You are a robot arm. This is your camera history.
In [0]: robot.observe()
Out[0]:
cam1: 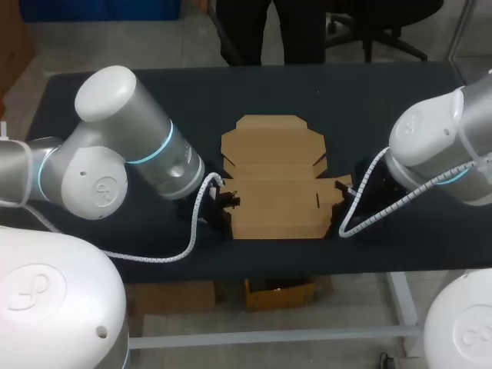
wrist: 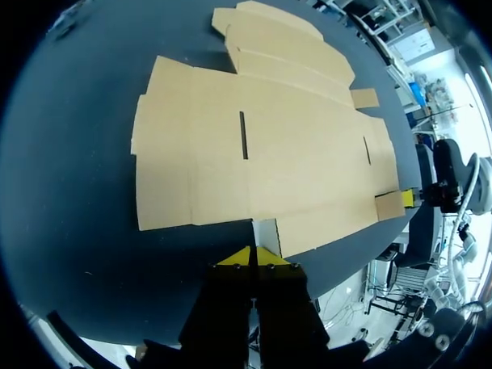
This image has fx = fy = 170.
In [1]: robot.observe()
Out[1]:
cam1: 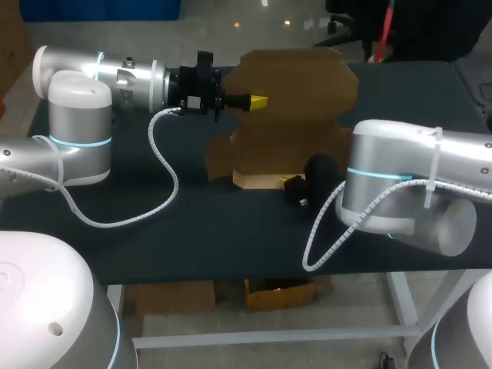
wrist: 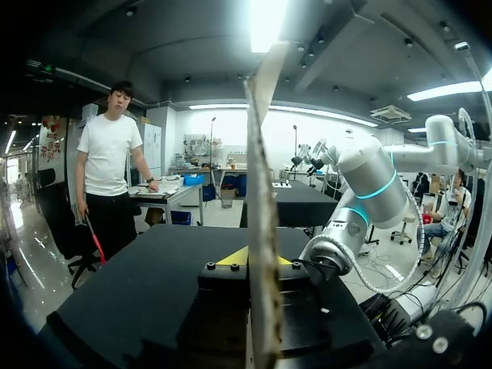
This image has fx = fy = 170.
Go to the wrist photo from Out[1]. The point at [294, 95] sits 158.6 inches from the camera.
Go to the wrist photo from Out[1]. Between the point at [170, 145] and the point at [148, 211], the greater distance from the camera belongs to the point at [170, 145].
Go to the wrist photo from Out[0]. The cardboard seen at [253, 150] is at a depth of 5.5 inches.
